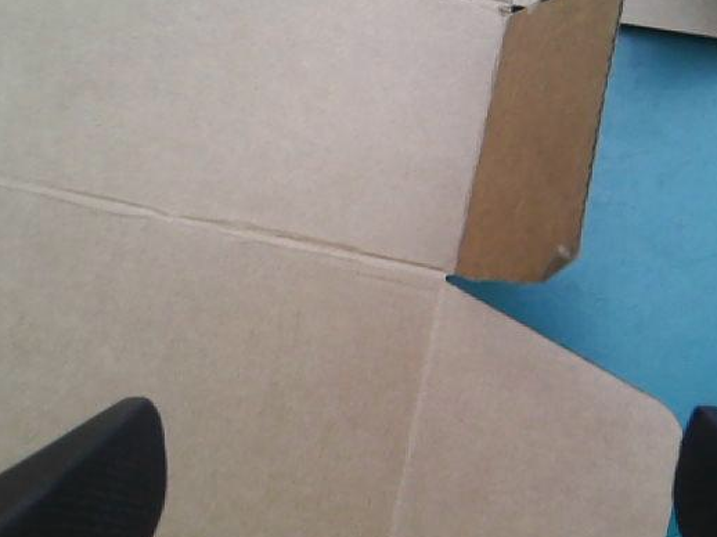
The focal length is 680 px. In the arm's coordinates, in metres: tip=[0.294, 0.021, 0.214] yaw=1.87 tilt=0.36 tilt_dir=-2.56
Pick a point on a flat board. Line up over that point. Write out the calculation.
Flat board: pixel (251, 180)
Spot straight below the gripper: (454, 350)
Gap right in the picture ≈ -0.079 m
Gap up in the picture ≈ 0.063 m
Picture right, in the arm's axes = (cos(yaw), sin(yaw)) = (cos(1.87), sin(1.87)) = (-0.295, 0.956)
Picture up, in the arm's axes = (-sin(yaw), cos(yaw)) = (-0.956, -0.295)
Move = gap right × picture right + gap up × picture up = -0.079 × (-0.295, 0.956) + 0.063 × (-0.956, -0.295) = (-0.037, -0.094) m
New position = tip + move = (0.294, 0.021) + (-0.037, -0.094) = (0.257, -0.073) m
Length of the move = √((-0.037)² + (-0.094)²) = 0.101 m
Lined up already (within 0.02 m)? 0.101 ≥ 0.02, so no
